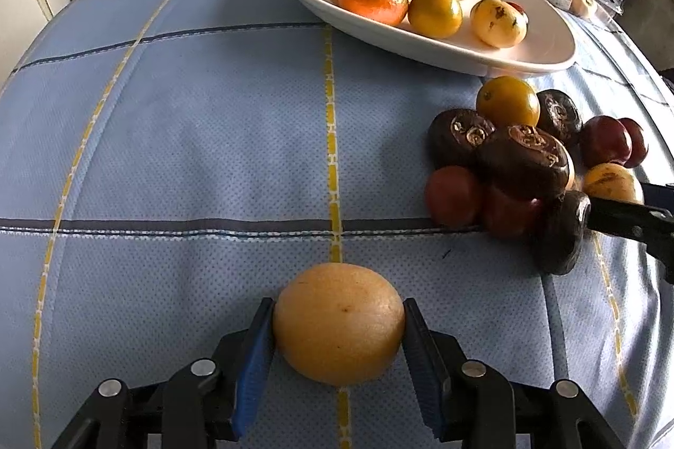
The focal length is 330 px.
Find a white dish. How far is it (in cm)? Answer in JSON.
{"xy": [549, 47], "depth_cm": 20.2}
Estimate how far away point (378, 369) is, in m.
0.097
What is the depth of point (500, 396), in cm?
6.3
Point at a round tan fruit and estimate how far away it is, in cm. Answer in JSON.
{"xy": [339, 318], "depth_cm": 9.5}
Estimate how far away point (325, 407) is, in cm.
11.1
